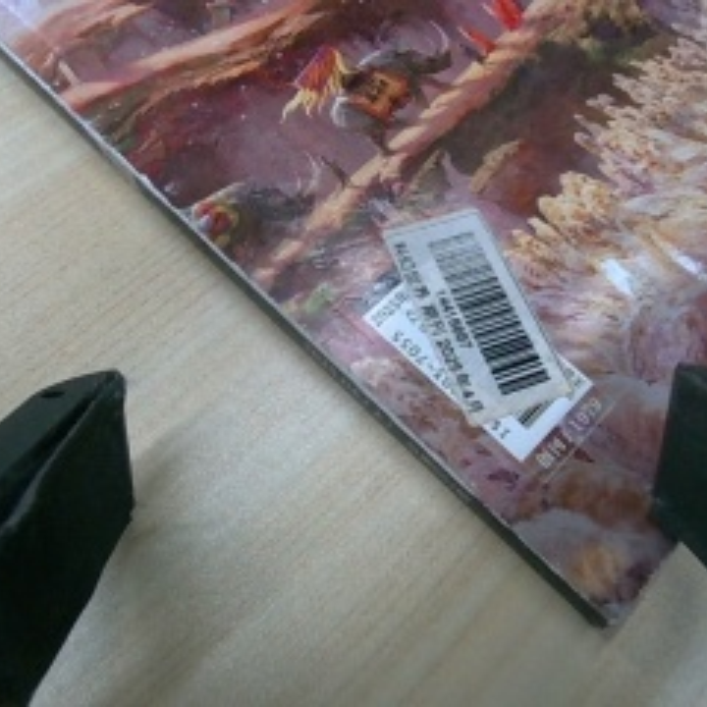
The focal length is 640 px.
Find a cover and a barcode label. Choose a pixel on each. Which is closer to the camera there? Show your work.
Cover: at (693, 154), depth ≈ 12.9 cm
Barcode label: at (496, 352), depth ≈ 10.9 cm
Comparison: 10.9 < 12.9
Closer: barcode label
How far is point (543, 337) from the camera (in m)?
0.11
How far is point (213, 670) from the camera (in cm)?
9.3
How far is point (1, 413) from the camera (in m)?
0.11
